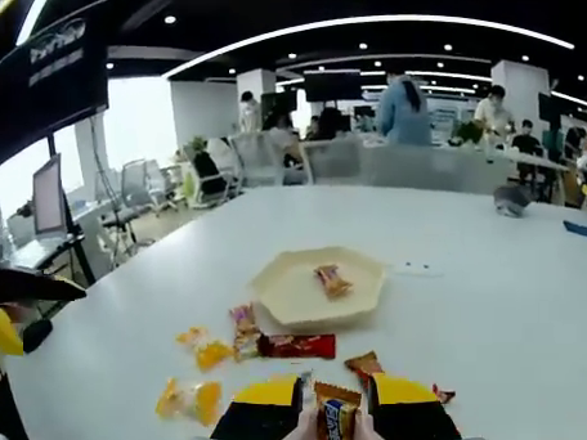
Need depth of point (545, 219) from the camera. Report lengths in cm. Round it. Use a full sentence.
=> The z-distance from the camera to point (545, 219) is 58 centimetres.
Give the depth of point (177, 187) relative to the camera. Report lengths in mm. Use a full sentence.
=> From the viewpoint of this photo, point (177, 187) is 4347 millimetres away.
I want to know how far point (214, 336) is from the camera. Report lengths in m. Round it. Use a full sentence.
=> Measured from the camera, point (214, 336) is 0.35 metres away.
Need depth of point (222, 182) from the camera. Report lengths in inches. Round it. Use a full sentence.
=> Point (222, 182) appears at a camera distance of 98 inches.
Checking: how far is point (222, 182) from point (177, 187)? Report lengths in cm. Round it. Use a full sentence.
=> A straight line from point (222, 182) to point (177, 187) would be 229 centimetres long.
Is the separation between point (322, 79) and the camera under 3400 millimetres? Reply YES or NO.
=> YES.
